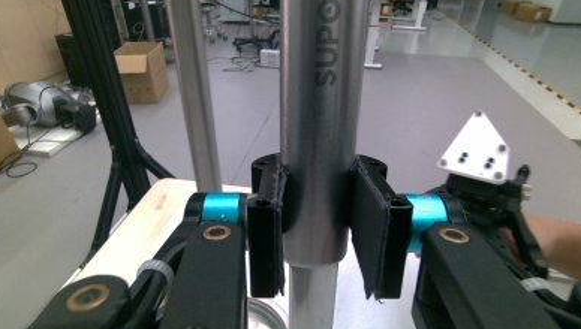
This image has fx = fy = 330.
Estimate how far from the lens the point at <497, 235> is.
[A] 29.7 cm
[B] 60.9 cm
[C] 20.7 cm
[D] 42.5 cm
A
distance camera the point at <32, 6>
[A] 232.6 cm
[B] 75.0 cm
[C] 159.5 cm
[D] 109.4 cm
A
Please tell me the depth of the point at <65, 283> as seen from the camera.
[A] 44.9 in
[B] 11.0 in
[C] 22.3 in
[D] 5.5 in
A
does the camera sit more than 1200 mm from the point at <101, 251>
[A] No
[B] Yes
A
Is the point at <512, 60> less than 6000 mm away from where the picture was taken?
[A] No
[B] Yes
B
